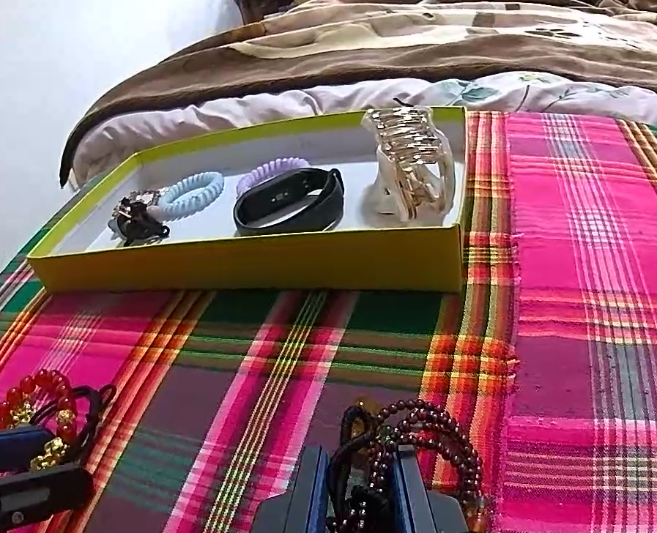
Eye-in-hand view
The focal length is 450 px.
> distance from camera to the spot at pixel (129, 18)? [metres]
Approx. 1.626 metres
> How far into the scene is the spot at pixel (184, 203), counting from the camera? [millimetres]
Approx. 303 millimetres
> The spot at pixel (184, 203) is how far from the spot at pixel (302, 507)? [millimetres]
Approx. 256 millimetres
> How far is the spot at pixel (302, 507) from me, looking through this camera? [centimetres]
Approx. 8.5 centimetres
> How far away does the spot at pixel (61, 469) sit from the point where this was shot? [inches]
Approx. 5.3 inches
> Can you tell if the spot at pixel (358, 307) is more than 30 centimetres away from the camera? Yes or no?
No
